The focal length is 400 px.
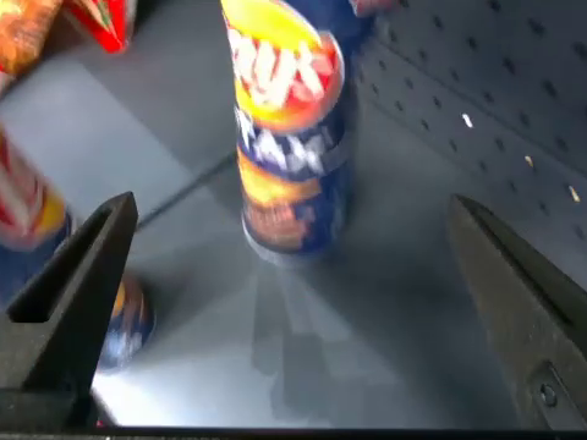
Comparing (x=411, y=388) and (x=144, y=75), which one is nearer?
(x=411, y=388)

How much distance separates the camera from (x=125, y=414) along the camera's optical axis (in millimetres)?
215

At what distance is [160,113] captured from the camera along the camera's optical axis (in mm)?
320

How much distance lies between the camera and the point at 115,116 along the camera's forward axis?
31.5cm

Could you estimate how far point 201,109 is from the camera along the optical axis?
324mm

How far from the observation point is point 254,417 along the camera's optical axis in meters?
0.220

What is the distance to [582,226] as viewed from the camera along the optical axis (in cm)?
27.7

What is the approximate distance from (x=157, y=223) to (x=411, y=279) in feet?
0.571

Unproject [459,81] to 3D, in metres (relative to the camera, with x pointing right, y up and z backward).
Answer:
(0.108, 0.091, -0.273)

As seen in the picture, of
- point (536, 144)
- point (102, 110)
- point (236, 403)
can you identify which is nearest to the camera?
point (236, 403)

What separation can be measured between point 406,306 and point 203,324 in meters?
0.126

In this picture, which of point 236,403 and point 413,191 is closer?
point 236,403

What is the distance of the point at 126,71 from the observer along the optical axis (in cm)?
34.0

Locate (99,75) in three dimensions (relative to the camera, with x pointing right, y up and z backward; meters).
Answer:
(-0.169, 0.127, -0.336)

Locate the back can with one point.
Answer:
[289,135]

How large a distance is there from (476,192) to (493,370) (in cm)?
12.5

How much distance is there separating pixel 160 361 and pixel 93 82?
0.805ft

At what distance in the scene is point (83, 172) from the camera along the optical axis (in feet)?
0.945
